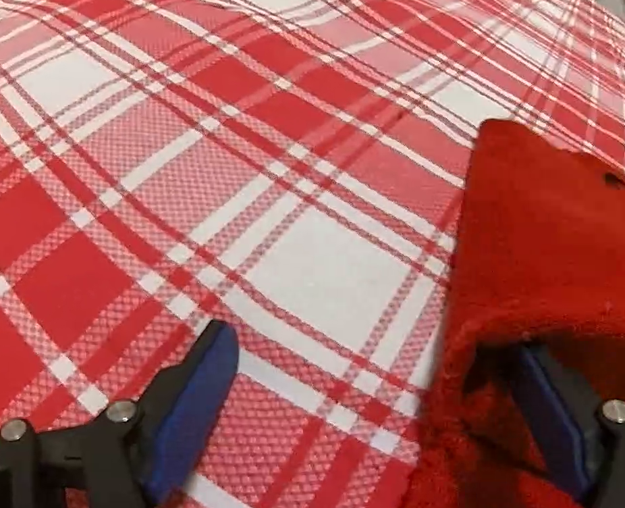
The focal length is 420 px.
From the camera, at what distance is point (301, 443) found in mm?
101

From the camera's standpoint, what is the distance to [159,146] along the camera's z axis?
0.152m

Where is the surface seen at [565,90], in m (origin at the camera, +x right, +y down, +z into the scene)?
(0.210, -0.134, 0.277)

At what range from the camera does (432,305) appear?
0.136 m

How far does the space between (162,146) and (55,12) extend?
164 millimetres

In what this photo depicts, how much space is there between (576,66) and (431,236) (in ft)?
1.096

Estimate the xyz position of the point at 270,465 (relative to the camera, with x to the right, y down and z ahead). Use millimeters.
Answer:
(-12, 55, 96)

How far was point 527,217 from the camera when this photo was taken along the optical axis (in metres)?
0.132

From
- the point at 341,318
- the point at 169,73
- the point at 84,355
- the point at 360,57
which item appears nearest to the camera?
the point at 84,355

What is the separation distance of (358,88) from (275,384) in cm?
16.2

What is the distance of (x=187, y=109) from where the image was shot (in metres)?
0.168

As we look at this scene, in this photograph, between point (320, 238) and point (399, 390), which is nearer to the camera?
point (399, 390)

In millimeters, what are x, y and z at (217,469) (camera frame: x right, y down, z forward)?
(-26, 55, 94)

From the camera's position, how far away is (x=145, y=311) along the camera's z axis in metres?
0.114

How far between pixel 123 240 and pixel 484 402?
119mm

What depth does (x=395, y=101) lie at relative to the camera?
20.8 centimetres

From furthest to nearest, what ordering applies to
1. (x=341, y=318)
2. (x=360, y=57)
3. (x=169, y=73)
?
(x=360, y=57) → (x=169, y=73) → (x=341, y=318)

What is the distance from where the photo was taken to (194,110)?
16.9cm

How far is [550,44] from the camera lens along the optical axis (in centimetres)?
34.5

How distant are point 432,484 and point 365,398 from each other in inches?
1.24

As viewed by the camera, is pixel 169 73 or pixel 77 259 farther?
pixel 169 73

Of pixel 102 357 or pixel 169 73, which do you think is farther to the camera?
pixel 169 73

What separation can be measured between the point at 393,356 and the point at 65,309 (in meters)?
0.101
